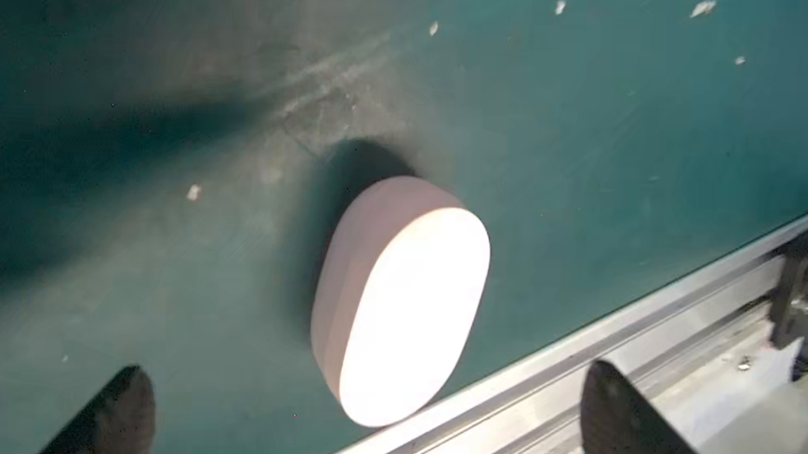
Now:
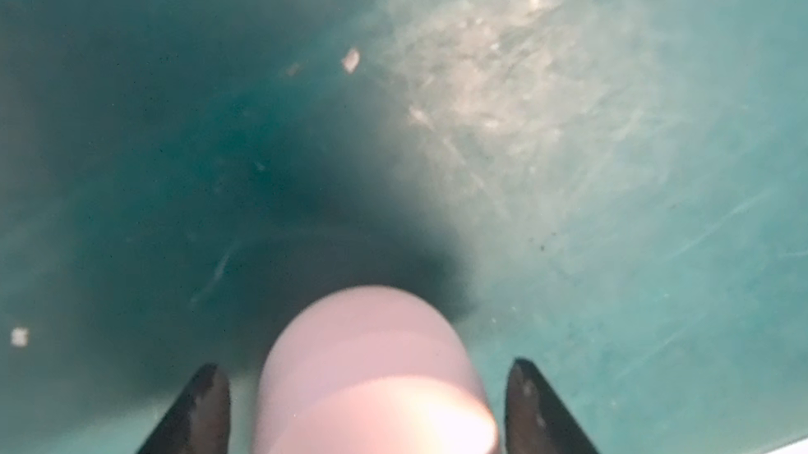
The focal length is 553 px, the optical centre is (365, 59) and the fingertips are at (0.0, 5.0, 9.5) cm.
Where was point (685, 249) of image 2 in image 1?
[557, 180]
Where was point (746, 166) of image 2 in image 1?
[589, 132]
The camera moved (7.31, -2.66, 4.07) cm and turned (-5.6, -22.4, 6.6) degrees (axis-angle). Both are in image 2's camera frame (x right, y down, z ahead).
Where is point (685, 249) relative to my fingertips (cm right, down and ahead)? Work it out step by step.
Match in image 1: (557, 180)
Lens distortion: small
Without the rotation = (557, 180) rotated by (5.6, 22.4, -6.6) degrees = (862, 105)
Parallax in x = 862 − 685 = 177 px
Pixels from centre = 862 − 365 = 497 px
Depth = (focal length × move right − pixels from centre × move ahead) ÷ parallax = (553 × 7.31 − 497 × 4.07) ÷ 177 = (4042.43 − 2022.79) ÷ 177 = 2019.64 ÷ 177 = 11.4 cm
Right of the camera ≈ 6.6 cm
Down from the camera ≈ 3.6 cm
From the fingertips = (right, down, depth) − fingertips = (6.6, 3.6, 11.4) − (0.0, 5.0, 9.5) = (6.6, -1.4, 1.9) cm
Would the fingertips close on that exact spot? no
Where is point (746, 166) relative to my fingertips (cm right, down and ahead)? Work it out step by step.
Match in image 1: (589, 132)
Lens distortion: small
Without the rotation = (589, 132) rotated by (5.6, 22.4, -6.6) degrees = (911, 42)
Parallax in x = 911 − 746 = 165 px
Pixels from centre = 911 − 365 = 546 px
Depth = (focal length × move right − pixels from centre × move ahead) ÷ parallax = (553 × 7.31 − 546 × 4.07) ÷ 165 = (4042.43 − 2222.22) ÷ 165 = 1820.21 ÷ 165 = 11.0 cm
Right of the camera = (x − centre x) × depth ÷ focal length = (746 − 365) × 11.0 ÷ 553 = 7.6 cm
Down from the camera = (y − centre y) × depth ÷ focal length = (166 − 59) × 11.0 ÷ 553 = 2.1 cm
From the fingertips = (right, down, depth) − fingertips = (7.6, 2.1, 11.0) − (0.0, 5.0, 9.5) = (7.6, -2.9, 1.5) cm
Would the fingertips close on that exact spot? no
